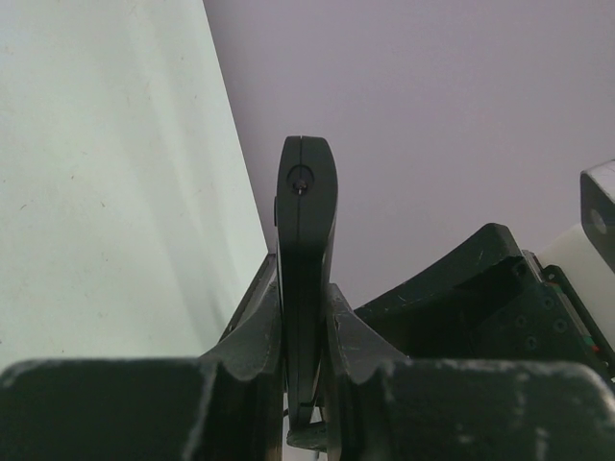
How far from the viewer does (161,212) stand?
0.387 m

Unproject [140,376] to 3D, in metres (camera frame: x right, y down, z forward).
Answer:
(-0.015, 0.013, 0.033)

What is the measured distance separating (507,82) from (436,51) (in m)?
0.131

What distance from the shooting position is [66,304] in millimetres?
253

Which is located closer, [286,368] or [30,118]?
[286,368]

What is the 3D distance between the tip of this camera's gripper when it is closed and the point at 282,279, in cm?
5.8

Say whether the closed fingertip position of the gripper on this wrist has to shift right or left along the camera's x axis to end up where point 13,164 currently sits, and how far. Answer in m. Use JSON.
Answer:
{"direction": "left", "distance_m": 0.183}

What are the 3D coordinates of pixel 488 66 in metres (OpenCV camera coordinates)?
(0.297, -0.279, 0.621)

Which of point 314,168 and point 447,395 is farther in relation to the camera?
point 314,168

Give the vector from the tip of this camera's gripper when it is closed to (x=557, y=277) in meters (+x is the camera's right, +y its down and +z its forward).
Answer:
(0.116, 0.002, 0.023)

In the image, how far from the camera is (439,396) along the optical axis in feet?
0.106

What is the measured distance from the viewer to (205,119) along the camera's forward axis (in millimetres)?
530

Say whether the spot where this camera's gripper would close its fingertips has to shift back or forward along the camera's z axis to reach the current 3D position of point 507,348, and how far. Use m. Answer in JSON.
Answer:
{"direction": "forward", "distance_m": 0.019}

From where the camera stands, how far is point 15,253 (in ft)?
0.732

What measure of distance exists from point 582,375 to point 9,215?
0.280 m

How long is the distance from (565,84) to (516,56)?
0.095m

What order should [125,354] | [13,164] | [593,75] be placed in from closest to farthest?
[13,164]
[125,354]
[593,75]

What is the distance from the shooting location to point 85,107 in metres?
0.300

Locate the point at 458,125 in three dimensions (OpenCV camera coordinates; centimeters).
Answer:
(26.2, -19.1, 66.0)

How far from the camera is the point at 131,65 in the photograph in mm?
369

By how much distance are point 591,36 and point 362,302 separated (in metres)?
0.607

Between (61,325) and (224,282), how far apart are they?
0.886 ft

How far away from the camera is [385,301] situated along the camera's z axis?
198 mm

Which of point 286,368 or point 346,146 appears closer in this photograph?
point 286,368

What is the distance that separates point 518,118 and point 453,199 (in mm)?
174

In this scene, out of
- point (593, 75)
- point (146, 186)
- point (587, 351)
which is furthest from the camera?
point (593, 75)

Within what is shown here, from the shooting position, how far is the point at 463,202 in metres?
0.708
